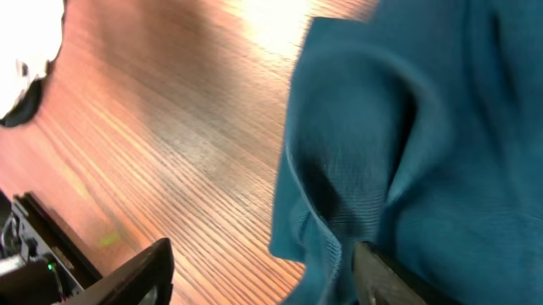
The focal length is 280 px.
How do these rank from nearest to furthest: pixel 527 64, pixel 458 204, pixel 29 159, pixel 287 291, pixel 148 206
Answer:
pixel 527 64 → pixel 458 204 → pixel 287 291 → pixel 148 206 → pixel 29 159

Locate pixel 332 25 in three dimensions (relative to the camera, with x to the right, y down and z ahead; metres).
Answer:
(0.039, -0.078, 0.169)

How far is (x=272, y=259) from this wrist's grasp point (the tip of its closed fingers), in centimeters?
14.3

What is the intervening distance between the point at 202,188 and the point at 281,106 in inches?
4.28

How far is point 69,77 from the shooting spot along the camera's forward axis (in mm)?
323

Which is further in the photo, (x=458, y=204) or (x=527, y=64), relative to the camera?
(x=458, y=204)

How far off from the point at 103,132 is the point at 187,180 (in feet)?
0.432

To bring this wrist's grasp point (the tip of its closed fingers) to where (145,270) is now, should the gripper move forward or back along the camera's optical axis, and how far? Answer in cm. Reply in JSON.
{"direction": "back", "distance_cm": 2.3}

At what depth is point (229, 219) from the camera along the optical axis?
24.2 cm

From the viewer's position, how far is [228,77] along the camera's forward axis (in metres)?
0.219

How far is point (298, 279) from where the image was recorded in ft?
0.717

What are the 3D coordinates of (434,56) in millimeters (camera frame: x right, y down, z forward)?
(88, -51, 145)

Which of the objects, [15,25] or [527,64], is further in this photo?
[15,25]

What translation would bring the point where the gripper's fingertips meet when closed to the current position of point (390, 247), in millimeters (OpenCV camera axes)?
(74, 24, 71)

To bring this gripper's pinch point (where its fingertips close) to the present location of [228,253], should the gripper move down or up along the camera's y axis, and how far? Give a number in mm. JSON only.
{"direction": "down", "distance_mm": 58}

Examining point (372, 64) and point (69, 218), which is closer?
point (372, 64)

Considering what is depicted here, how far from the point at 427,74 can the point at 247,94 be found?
4.80 inches

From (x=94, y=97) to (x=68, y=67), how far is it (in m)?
0.058

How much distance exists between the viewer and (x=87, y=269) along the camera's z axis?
14.34 inches

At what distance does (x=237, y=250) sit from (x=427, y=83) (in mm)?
194

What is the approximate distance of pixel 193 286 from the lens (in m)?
0.279

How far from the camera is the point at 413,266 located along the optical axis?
0.166m

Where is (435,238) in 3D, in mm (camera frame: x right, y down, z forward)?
(97, 51, 159)

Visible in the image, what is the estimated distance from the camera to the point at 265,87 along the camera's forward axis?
0.675 ft

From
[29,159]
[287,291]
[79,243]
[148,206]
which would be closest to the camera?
[287,291]

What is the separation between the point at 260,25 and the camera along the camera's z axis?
0.656ft

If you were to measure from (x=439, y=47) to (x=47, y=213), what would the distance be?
1.695ft
